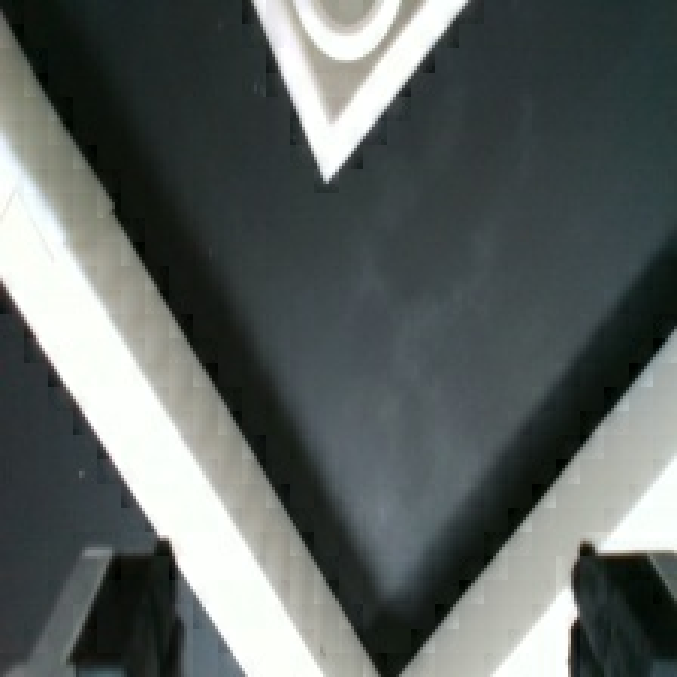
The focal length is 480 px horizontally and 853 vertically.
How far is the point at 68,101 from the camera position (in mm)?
159

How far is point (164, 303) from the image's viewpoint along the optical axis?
0.167 m

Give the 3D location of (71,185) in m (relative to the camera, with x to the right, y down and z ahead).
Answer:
(-0.086, -0.026, 0.151)

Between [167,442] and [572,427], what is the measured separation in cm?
14.0

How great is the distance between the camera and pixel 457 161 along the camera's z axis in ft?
0.524

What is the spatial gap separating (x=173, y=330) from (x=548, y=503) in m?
0.137

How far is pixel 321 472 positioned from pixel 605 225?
111mm

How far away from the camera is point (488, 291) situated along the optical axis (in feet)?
0.547

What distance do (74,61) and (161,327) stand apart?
0.056 meters

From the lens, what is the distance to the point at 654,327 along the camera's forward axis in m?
0.167

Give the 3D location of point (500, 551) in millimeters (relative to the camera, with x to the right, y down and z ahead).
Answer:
(59, 46, 179)

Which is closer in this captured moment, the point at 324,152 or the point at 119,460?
the point at 324,152

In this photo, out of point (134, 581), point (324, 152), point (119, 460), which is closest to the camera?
point (134, 581)

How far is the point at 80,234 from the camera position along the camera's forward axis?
0.147 metres

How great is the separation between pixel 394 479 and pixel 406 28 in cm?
9.3

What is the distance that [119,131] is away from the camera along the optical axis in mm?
161

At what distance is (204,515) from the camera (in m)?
0.154

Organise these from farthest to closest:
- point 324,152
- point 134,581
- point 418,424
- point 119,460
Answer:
point 418,424
point 119,460
point 324,152
point 134,581

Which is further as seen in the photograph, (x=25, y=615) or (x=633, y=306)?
(x=25, y=615)

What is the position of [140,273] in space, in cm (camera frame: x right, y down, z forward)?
(-6.9, -1.1, 16.3)

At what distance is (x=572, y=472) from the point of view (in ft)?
0.557

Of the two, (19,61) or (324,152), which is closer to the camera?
(324,152)

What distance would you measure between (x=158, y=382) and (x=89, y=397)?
21mm
